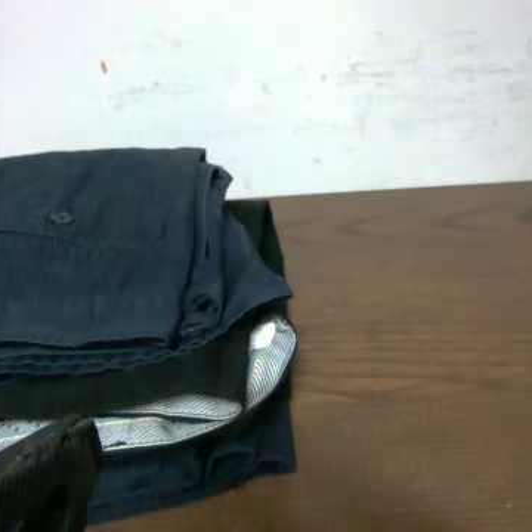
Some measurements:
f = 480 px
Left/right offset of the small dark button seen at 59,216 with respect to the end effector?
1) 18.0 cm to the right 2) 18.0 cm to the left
2)
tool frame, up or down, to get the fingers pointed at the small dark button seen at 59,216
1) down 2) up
1)
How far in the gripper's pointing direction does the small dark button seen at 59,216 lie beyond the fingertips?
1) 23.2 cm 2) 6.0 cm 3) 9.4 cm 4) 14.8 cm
1)
